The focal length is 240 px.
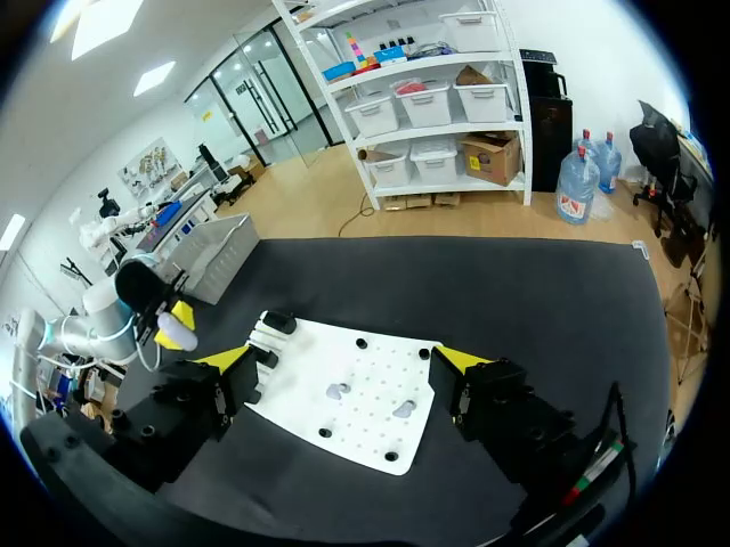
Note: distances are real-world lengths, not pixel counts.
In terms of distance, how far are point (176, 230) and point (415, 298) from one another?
5.656ft

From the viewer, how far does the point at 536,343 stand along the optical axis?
8.06 inches

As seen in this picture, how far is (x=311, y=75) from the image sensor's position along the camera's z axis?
260.4cm

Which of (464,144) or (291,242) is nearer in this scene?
(291,242)

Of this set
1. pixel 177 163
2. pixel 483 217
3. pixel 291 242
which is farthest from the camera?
pixel 177 163

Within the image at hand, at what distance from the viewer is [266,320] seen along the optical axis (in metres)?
0.349

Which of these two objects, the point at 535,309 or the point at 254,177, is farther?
the point at 254,177

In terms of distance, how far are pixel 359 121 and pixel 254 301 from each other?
4.225 feet

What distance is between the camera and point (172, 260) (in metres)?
0.628

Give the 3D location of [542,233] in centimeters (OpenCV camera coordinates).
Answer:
(114.6, -19.6, 110.3)

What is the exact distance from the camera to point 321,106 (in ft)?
9.849

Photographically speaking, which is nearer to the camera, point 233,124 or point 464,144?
point 464,144

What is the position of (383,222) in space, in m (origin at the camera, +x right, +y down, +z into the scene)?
(0.235, -0.309, 1.711)

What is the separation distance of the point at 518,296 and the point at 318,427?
0.961 feet

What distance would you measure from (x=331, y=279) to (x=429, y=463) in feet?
1.022

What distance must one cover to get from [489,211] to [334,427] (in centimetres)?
158.3

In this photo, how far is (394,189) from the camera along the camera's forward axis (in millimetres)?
1653

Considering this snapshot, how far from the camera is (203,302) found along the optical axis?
0.515 metres

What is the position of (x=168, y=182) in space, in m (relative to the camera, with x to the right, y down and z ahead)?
(-3.263, -1.483, 3.208)

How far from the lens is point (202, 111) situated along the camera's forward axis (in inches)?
128.60

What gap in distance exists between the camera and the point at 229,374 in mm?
76

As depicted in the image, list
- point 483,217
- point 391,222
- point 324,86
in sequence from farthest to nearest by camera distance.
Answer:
point 391,222 > point 483,217 > point 324,86

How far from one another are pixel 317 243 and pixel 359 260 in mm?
123
